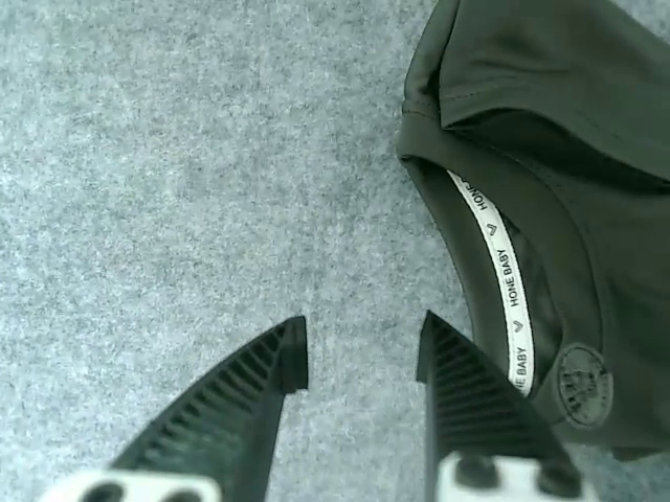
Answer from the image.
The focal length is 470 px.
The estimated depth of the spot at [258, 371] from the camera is 107 mm.
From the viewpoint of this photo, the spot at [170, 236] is 222 mm away.
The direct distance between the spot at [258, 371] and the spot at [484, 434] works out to 49 mm.
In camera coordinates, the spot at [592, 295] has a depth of 205 mm.
